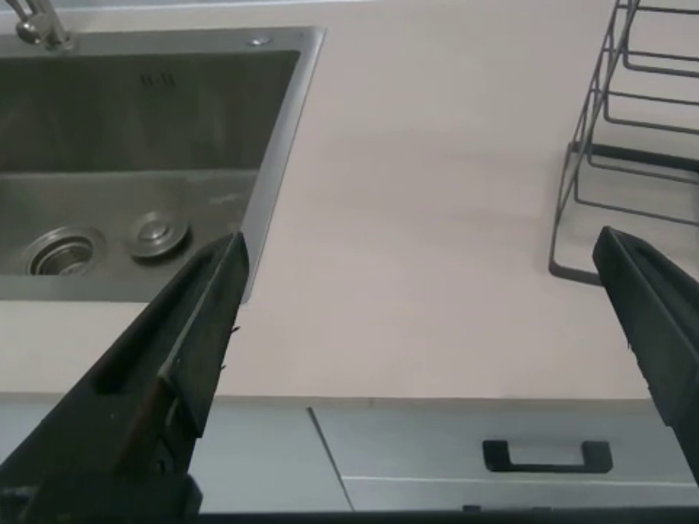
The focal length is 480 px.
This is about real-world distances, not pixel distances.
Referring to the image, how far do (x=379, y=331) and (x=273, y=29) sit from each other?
446 millimetres

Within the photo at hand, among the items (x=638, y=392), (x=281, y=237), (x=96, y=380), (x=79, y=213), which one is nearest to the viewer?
(x=96, y=380)

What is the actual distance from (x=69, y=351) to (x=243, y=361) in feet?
0.40

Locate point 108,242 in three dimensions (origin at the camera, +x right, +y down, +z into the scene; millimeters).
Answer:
(-304, -25, 629)

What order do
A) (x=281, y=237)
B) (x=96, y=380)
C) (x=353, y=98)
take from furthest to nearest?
(x=353, y=98)
(x=281, y=237)
(x=96, y=380)

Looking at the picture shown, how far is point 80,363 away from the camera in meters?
0.33

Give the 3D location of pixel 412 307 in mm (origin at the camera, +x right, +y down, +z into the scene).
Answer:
(44, 32, 327)

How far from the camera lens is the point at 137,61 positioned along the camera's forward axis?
58.3cm

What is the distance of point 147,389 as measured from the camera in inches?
3.20

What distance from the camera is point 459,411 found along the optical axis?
0.955ft

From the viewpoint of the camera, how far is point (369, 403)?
0.30m

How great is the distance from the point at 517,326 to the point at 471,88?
0.28 meters

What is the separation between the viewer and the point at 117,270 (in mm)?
604

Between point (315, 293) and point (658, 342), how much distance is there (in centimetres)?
26.2

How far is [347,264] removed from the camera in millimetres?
355

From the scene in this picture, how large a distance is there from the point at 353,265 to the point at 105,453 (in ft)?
0.94

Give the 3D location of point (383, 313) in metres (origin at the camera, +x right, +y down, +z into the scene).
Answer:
(0.024, 0.035, 0.326)

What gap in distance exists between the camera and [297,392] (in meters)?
0.30

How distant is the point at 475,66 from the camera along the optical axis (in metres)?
0.51

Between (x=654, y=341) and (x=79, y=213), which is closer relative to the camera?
(x=654, y=341)

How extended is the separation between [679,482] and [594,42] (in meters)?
0.49

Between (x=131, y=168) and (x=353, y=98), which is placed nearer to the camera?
(x=353, y=98)

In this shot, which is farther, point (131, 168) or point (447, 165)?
point (131, 168)
